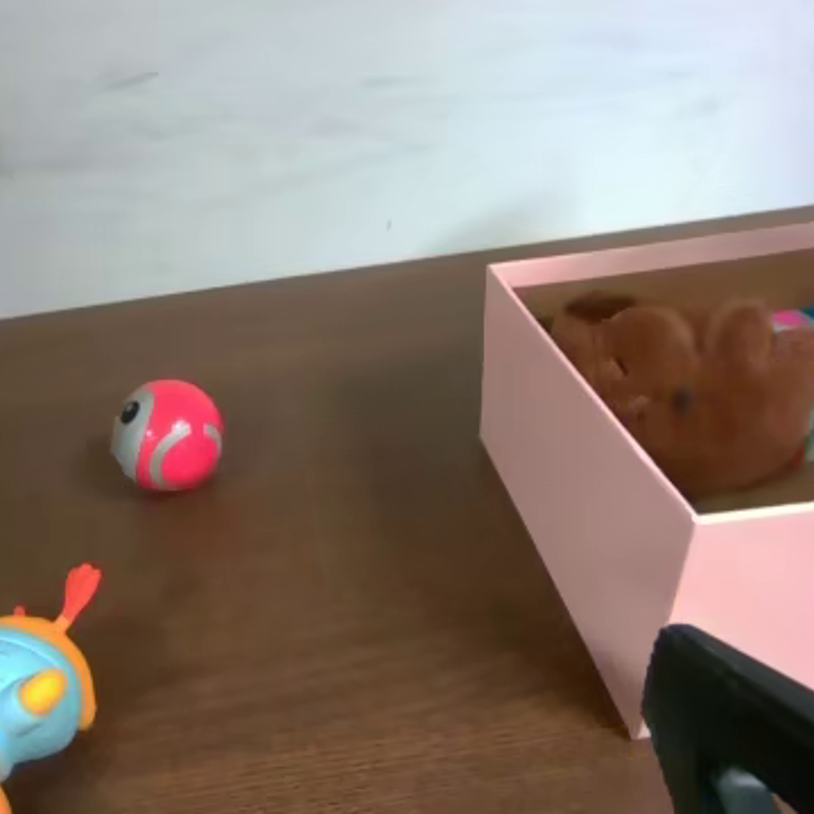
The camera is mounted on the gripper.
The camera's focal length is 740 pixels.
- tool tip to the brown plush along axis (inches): 8.8
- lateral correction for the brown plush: right
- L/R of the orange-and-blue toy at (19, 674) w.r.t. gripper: left
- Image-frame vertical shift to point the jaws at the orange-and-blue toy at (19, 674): down
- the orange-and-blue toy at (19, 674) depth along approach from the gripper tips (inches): 4.4
